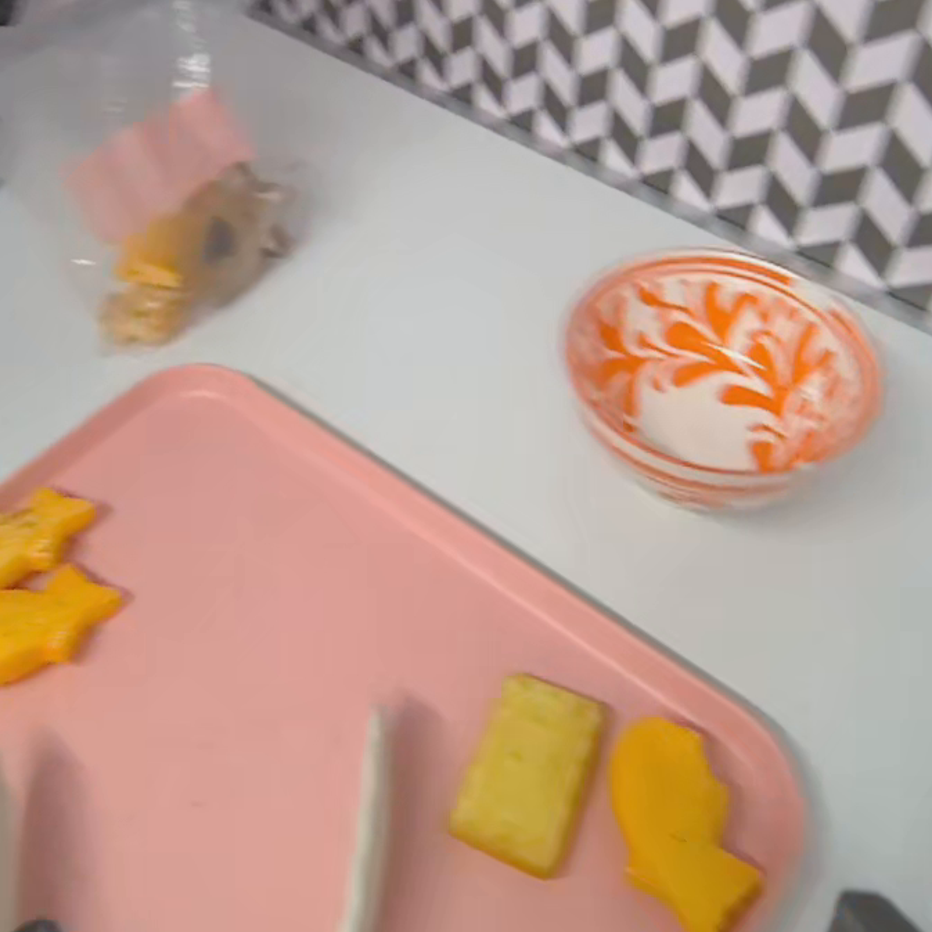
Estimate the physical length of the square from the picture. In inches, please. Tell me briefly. Maybe 2.2 inches.
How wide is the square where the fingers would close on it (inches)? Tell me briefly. Probably around 1.4 inches.
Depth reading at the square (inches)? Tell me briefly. Depth: 11.6 inches.
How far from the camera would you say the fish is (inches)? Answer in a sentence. I'd estimate 11.0 inches.
